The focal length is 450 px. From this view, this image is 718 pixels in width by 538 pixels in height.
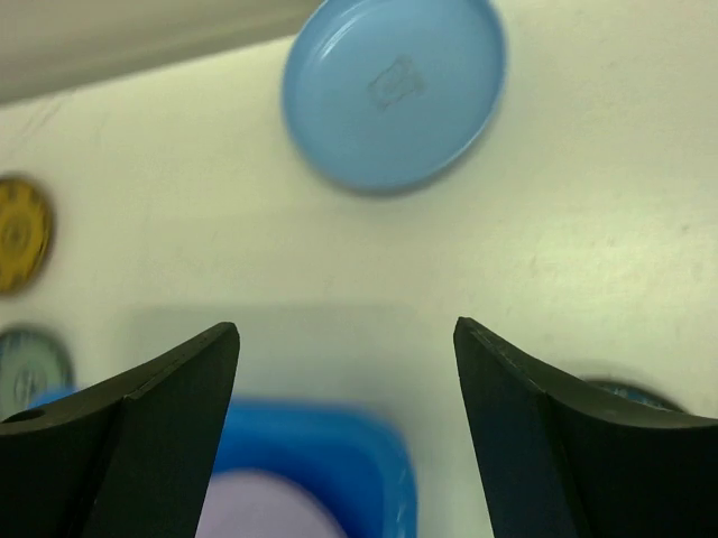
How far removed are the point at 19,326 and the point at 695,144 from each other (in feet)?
2.28

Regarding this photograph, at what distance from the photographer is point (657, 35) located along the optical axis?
32.7 centimetres

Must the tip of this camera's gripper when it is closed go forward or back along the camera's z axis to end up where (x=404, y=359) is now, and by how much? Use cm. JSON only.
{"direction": "forward", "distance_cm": 21.4}

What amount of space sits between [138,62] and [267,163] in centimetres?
22.2

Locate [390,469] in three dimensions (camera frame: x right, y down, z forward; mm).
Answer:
(16, 105, 235)

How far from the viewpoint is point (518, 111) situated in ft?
1.16

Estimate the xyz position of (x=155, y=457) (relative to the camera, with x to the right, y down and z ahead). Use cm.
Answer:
(-4.2, 3.8, 8.9)

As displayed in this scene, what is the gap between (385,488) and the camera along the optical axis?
23.5 centimetres

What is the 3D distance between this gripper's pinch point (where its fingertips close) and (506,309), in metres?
0.22

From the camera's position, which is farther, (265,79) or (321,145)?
(265,79)

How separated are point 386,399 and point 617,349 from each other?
0.580 feet

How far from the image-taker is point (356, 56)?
40.3 centimetres

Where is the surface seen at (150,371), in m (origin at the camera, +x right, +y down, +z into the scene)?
(-0.047, 0.022, 0.099)

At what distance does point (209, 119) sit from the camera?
18.14 inches

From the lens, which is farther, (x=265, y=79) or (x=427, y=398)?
(x=265, y=79)

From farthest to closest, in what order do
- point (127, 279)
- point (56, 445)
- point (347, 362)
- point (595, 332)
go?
point (127, 279)
point (347, 362)
point (595, 332)
point (56, 445)

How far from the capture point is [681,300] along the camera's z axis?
303 millimetres

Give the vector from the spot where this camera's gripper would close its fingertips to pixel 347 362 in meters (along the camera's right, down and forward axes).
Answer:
(-0.007, 0.058, 0.230)

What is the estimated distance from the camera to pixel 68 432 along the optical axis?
0.06 metres

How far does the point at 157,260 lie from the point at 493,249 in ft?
1.10

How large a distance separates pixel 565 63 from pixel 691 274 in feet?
0.60

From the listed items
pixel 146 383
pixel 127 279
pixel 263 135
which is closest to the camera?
pixel 146 383

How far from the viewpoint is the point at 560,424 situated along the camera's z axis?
7.0cm

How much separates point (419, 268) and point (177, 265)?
25.1 centimetres

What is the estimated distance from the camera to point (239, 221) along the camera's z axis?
1.421 feet

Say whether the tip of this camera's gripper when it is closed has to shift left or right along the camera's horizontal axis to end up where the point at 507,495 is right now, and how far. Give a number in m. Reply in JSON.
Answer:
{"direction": "right", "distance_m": 0.037}
